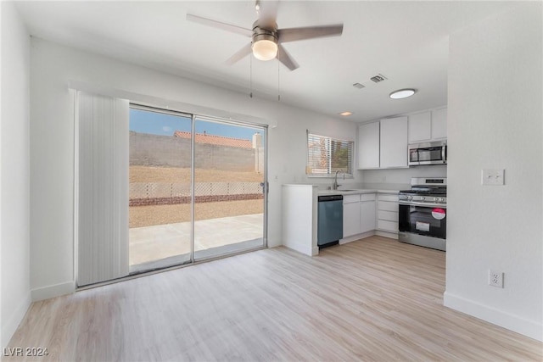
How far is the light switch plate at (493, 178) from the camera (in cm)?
178.6
